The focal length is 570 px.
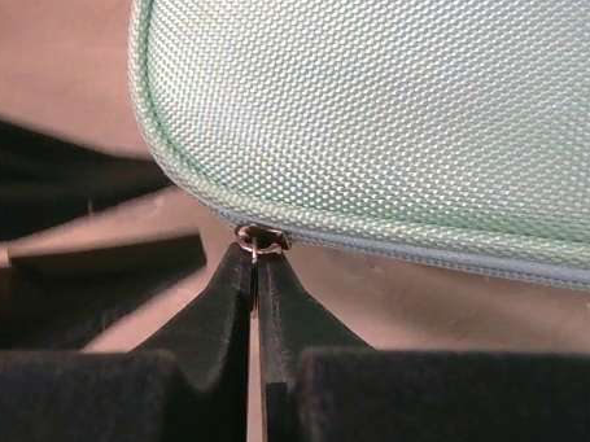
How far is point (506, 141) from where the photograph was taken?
4.95 inches

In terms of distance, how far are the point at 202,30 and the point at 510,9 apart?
0.231 feet

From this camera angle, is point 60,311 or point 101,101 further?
point 101,101

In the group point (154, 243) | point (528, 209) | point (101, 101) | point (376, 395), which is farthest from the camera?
point (101, 101)

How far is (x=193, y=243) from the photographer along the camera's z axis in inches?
7.44

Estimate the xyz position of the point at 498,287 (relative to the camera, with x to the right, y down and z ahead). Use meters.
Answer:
(0.073, 0.024, 0.210)

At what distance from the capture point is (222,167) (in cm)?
12.6

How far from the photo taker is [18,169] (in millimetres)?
148

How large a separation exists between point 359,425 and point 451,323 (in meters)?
0.192

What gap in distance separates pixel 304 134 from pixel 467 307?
0.119 m

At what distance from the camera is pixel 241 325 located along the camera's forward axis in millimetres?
93

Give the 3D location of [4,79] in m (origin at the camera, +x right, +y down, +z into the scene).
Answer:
(-0.152, -0.074, 0.282)

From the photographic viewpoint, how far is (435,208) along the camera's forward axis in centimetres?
12.4

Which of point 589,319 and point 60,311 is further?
point 589,319

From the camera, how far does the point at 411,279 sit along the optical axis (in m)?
0.220

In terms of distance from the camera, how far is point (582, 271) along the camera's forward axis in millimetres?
124

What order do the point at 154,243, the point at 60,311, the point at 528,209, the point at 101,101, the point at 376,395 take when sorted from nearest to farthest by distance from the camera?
1. the point at 376,395
2. the point at 528,209
3. the point at 60,311
4. the point at 154,243
5. the point at 101,101

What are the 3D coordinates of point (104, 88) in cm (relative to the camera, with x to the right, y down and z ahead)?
(-9.2, -6.4, 26.3)

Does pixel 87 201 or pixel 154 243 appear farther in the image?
pixel 154 243

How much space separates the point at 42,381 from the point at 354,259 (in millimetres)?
197

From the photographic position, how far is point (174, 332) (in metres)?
0.087

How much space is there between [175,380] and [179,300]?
21.7 centimetres

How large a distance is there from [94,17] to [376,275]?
18.2 cm
